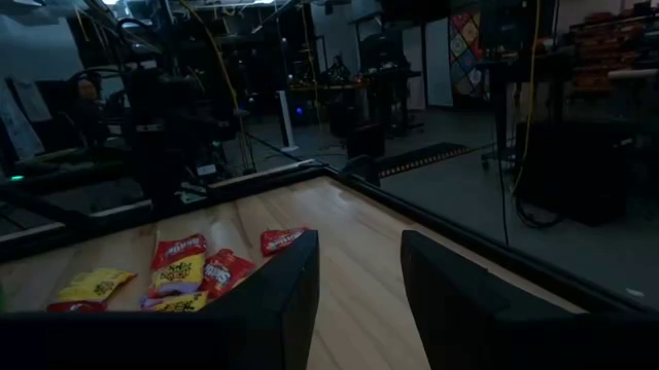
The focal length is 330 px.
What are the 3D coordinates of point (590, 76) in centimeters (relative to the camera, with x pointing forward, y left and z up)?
(245.1, -190.7, 81.7)

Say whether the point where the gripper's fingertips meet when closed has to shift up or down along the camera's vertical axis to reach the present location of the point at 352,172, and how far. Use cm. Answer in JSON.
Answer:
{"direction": "up", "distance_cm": 5.1}

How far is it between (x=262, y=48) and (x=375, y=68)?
165.4cm

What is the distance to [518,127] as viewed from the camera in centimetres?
239.0

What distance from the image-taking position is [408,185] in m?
3.146

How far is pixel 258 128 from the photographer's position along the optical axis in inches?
214.29

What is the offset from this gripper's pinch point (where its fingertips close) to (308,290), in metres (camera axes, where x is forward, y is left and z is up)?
(-0.029, 0.016, -0.006)

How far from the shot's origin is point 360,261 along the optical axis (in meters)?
0.444

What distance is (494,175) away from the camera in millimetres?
3007

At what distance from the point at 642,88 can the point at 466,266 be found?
2.942m

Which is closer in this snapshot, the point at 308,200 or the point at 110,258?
the point at 110,258

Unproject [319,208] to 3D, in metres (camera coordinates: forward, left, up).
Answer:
(0.638, 0.024, -0.041)

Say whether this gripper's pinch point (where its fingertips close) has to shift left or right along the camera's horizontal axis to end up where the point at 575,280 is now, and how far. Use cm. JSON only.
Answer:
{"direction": "right", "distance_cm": 23.2}

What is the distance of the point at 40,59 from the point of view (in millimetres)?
3093

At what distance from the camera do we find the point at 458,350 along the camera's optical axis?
6.9cm

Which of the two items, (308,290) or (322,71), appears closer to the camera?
(308,290)

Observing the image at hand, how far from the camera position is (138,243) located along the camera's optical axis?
599 millimetres

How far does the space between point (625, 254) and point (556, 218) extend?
447 millimetres

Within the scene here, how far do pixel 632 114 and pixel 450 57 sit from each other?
13.719 feet

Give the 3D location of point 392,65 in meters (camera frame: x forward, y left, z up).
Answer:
(4.940, -0.891, 1.799)

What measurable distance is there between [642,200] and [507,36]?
154.6 cm

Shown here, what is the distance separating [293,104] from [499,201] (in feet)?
12.000

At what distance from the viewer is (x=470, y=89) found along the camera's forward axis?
595.2 centimetres

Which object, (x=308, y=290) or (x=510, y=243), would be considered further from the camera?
(x=510, y=243)

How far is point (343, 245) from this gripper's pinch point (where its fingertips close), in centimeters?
38.8

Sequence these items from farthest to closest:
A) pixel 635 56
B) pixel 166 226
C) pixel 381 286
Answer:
pixel 635 56 > pixel 166 226 > pixel 381 286

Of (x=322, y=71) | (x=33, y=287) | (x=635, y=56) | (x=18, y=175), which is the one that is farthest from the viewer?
(x=322, y=71)
